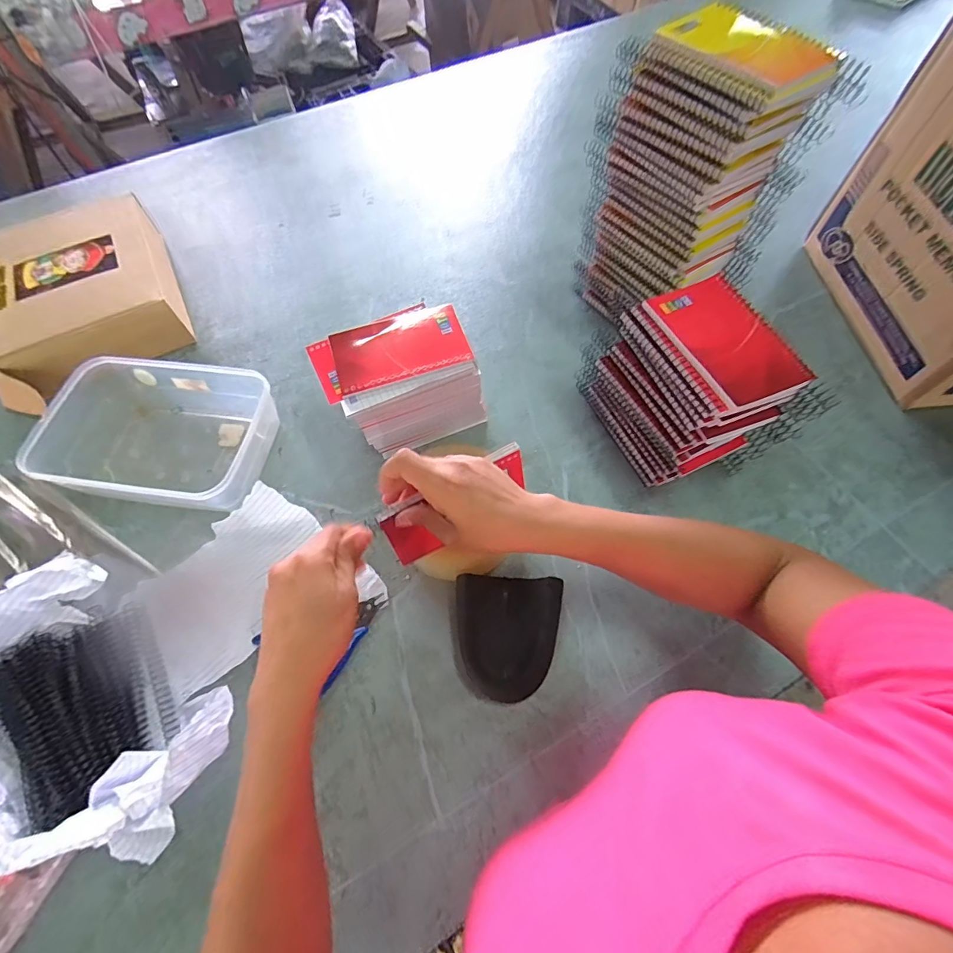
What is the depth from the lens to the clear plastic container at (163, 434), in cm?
52.1
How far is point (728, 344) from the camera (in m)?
0.376
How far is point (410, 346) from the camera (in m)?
0.451
